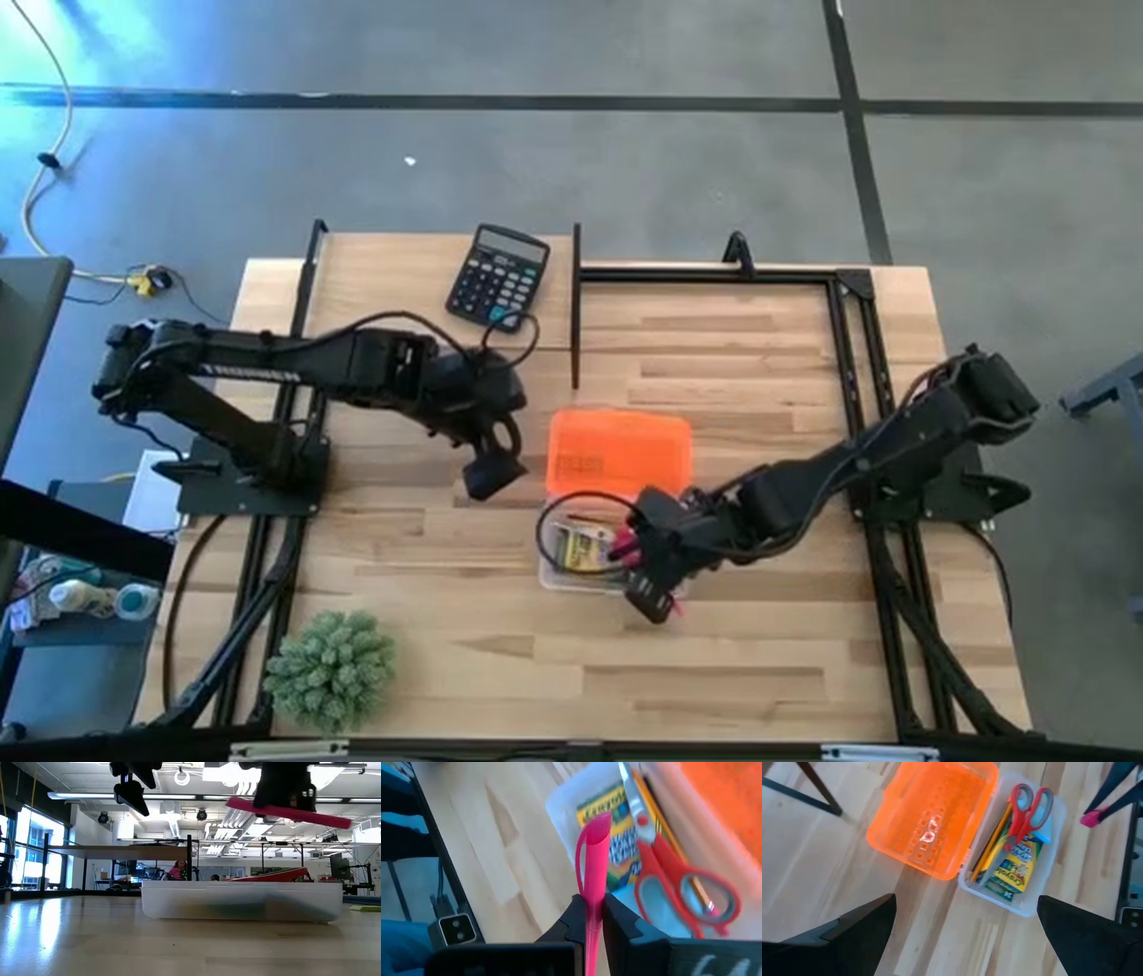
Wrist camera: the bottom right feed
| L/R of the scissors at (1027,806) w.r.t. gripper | right |
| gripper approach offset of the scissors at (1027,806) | 0.22 meters |
